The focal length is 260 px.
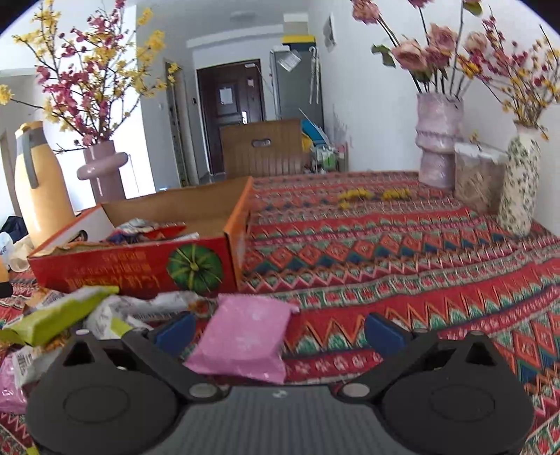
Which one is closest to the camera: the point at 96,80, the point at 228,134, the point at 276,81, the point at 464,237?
the point at 464,237

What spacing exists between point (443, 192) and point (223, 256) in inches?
20.78

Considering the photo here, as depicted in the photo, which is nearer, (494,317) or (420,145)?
(494,317)

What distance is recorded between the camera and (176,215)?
0.448 meters

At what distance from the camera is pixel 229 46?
341.4 centimetres

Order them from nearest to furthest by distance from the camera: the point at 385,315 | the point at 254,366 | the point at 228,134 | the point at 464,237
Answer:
the point at 254,366, the point at 385,315, the point at 464,237, the point at 228,134

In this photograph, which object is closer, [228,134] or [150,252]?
[150,252]

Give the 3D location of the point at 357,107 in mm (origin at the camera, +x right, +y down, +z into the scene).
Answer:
(518, -981, 1507)

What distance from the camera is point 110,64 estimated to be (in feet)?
1.340

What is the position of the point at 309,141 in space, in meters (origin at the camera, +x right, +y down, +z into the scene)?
(0.259, -0.982, 2.157)

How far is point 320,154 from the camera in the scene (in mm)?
1871

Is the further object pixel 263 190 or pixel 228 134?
pixel 228 134

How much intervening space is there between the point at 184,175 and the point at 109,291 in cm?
366.0

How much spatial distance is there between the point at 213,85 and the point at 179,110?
42.64 inches

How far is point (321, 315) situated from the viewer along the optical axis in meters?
0.223

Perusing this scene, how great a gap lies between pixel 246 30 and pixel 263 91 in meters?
1.236

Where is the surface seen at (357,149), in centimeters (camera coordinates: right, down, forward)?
(53.8, -72.2, 167.0)

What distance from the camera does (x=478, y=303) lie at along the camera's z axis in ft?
0.660

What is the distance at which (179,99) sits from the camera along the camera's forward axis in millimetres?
3308

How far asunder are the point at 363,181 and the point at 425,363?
1.976 feet

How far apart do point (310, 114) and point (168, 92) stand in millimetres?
2039

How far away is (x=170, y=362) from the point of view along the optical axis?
0.215 feet

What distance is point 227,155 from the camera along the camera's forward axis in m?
1.189
